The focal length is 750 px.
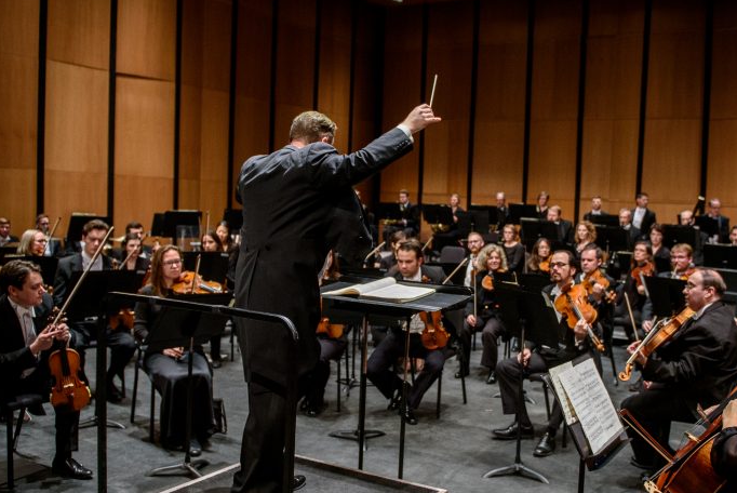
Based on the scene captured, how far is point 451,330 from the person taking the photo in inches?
222

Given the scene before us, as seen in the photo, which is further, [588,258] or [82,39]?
[82,39]

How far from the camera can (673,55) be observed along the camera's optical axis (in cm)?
1307

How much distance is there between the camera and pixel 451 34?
1531 cm

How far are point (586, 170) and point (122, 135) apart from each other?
810 cm

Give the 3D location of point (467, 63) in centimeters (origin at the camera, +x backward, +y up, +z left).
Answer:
(-1519, 369, -200)

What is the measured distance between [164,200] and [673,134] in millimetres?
8807

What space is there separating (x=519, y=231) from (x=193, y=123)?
598 cm

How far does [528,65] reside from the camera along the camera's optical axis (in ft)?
47.5

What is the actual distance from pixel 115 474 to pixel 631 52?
12.0m

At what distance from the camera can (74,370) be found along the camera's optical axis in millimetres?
4248

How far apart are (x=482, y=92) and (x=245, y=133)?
482 centimetres

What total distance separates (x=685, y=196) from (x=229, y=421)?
10.2 m

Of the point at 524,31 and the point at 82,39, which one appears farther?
the point at 524,31

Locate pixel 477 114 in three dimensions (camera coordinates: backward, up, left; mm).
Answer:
(-15116, 2665, -2195)

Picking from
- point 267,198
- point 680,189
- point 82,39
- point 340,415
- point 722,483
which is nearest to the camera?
point 722,483

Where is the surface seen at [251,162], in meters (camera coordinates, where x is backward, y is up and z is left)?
(-3.00, 0.33, 0.46)

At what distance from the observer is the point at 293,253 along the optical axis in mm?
2830

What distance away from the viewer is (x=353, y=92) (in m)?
15.6

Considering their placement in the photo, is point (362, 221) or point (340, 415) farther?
point (340, 415)

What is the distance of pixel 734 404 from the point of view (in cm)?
246

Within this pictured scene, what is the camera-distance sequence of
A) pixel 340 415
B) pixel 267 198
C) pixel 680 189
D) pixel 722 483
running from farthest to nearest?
1. pixel 680 189
2. pixel 340 415
3. pixel 267 198
4. pixel 722 483

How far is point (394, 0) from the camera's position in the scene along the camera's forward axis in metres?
15.2
